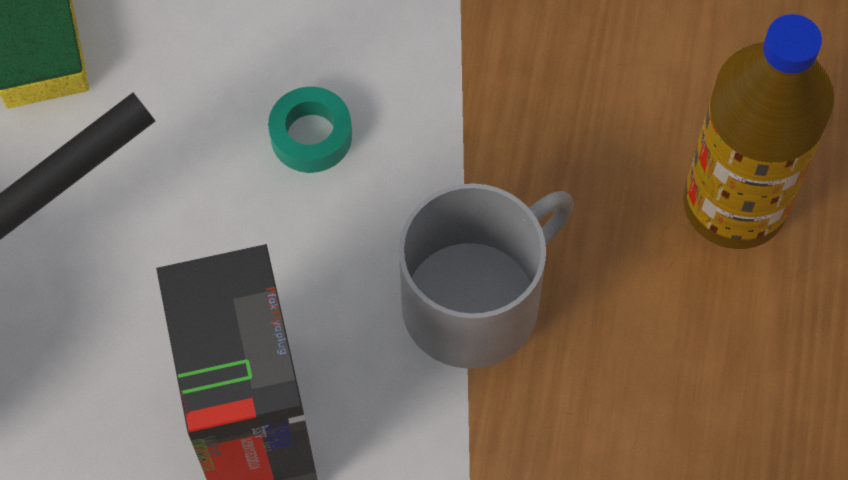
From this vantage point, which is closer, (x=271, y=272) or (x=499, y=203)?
(x=271, y=272)

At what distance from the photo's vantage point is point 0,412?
111.1 cm

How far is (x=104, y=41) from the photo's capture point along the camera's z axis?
121.9cm

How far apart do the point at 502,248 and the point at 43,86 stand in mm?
322

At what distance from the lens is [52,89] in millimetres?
1188

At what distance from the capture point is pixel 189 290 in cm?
97.7

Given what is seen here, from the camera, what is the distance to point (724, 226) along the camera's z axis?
1129 mm

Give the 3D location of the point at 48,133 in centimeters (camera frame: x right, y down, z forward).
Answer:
(-25.0, -7.1, 119.0)

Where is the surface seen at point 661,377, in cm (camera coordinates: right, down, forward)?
(14.8, 8.6, 111.9)

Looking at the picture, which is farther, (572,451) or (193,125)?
(193,125)

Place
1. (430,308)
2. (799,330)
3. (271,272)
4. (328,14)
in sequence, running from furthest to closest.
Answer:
(328,14), (799,330), (430,308), (271,272)

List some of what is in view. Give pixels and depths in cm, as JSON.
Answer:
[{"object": "bottle", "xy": [759, 136], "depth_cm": 101.9}, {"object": "box", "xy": [236, 367], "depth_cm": 95.9}]

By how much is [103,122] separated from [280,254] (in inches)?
6.21

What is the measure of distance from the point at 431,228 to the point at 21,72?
11.56 inches

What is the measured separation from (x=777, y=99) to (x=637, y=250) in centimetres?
18.5

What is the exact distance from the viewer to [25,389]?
1.117m

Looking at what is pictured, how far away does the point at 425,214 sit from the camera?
3.559 feet

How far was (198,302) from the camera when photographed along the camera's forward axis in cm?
97.4
